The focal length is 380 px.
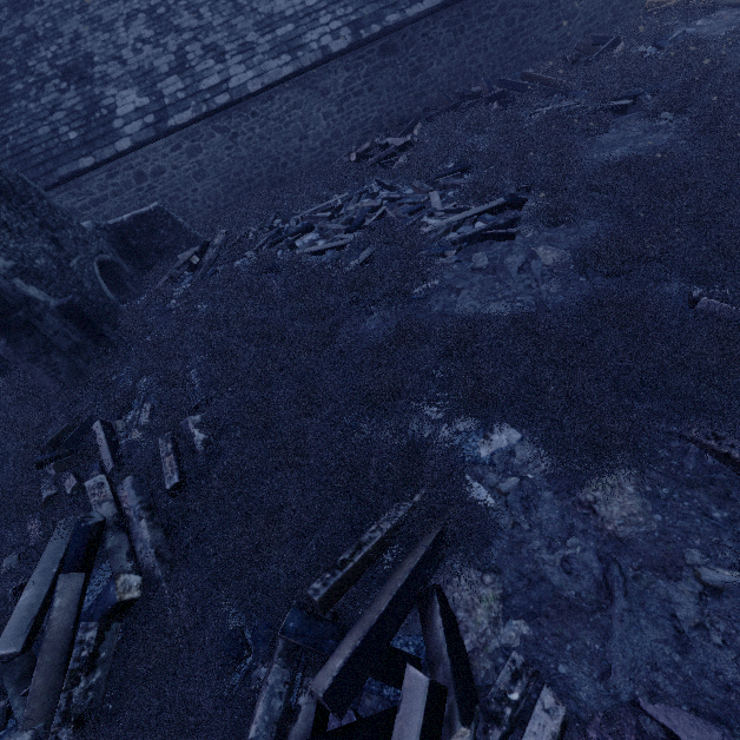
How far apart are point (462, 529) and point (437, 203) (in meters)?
6.63

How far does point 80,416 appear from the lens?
246 inches

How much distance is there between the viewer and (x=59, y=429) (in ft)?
19.7

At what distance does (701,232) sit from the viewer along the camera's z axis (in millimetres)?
4538

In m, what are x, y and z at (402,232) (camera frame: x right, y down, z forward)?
(0.59, -2.50, 6.86)

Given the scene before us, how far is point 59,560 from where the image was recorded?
3.93 m

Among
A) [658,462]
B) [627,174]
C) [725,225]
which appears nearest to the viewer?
[658,462]

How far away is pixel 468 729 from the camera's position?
2.17 m

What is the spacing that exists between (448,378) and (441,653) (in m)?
2.37

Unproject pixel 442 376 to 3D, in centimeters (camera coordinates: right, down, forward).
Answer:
(84, 7, 438)

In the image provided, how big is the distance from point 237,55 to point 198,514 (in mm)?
12800

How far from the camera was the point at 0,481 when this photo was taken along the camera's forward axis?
550 cm

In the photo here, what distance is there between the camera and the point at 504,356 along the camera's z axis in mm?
4248

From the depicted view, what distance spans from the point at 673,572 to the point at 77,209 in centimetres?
1506

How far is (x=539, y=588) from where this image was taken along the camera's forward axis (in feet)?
9.06

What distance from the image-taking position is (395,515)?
126 inches

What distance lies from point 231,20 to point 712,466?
15.1 metres

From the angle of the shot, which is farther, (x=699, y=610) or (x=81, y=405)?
(x=81, y=405)

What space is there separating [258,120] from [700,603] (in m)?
13.8

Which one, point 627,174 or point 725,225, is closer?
point 725,225

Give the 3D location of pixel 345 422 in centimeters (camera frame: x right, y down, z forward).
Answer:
(-28, 61, 437)

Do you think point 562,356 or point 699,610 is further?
point 562,356

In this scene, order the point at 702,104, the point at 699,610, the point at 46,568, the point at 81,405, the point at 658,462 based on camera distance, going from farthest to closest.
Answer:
the point at 702,104, the point at 81,405, the point at 46,568, the point at 658,462, the point at 699,610
